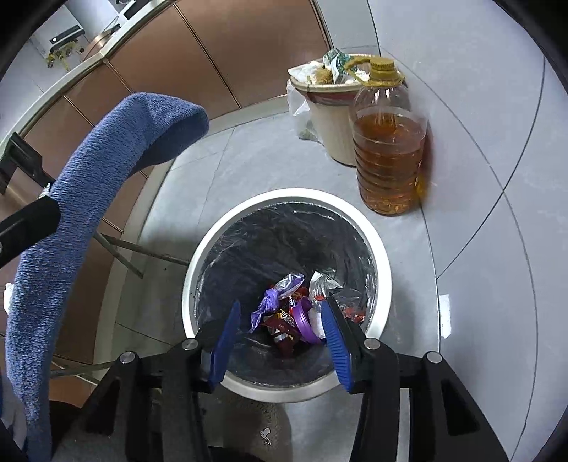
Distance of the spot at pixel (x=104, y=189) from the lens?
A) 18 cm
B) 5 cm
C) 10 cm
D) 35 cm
A
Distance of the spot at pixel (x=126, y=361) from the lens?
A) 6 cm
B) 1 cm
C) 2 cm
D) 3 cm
A
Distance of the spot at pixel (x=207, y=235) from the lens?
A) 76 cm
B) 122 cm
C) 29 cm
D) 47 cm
C
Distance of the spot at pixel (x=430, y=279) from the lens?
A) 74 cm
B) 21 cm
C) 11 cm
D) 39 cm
D
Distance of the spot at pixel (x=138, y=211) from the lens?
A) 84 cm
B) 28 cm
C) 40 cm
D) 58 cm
A
